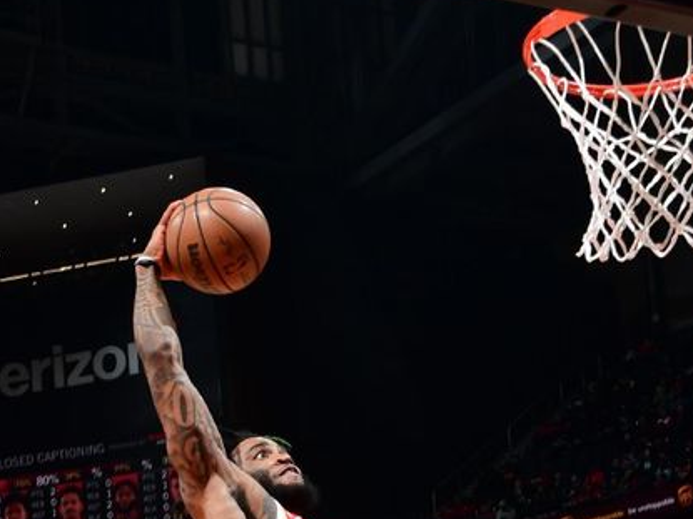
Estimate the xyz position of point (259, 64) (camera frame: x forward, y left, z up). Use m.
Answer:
(20.52, 0.88, 1.97)

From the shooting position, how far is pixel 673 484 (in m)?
19.4

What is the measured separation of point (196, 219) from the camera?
5.35m

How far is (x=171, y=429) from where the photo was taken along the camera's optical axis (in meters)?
5.04

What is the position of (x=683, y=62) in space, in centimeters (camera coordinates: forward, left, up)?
(1028, -170, 99)

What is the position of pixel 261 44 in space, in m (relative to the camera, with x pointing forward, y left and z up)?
(20.56, 0.86, 2.17)

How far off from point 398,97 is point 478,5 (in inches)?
54.8

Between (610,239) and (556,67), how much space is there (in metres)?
5.70

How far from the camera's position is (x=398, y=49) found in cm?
2055

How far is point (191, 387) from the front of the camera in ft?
16.9

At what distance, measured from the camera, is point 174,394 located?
16.6ft

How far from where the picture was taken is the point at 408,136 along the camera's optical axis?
20.6 meters

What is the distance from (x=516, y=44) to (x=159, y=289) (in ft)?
49.0

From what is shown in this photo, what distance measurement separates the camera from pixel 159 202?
19.8m

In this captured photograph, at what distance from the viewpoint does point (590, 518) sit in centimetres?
1992
